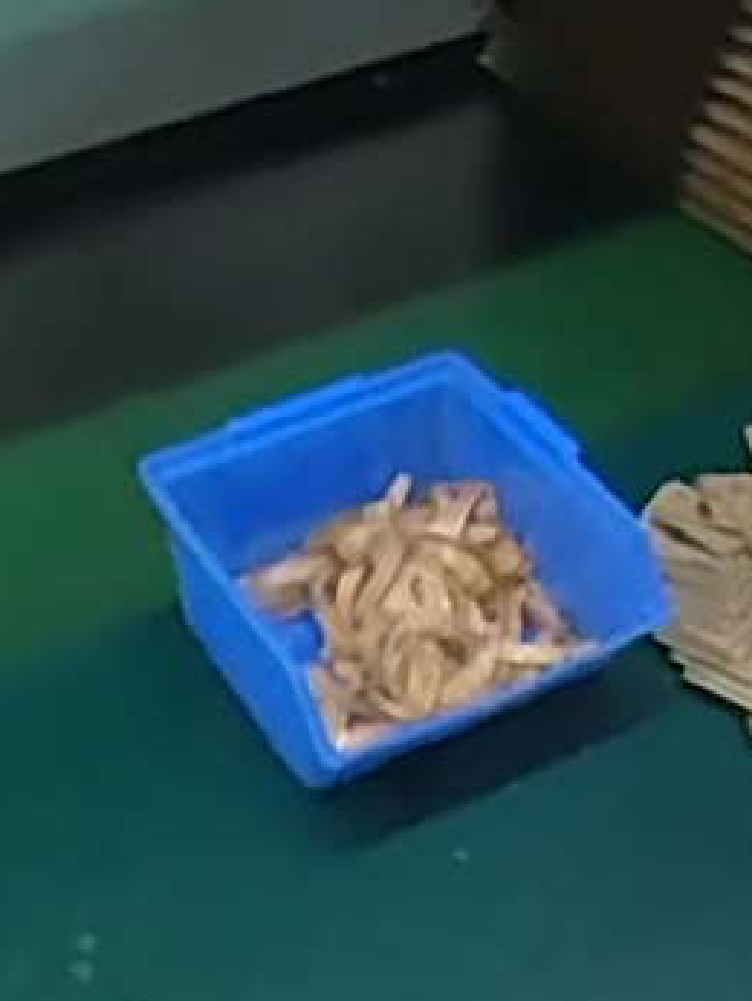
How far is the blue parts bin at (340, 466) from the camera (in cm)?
59.7
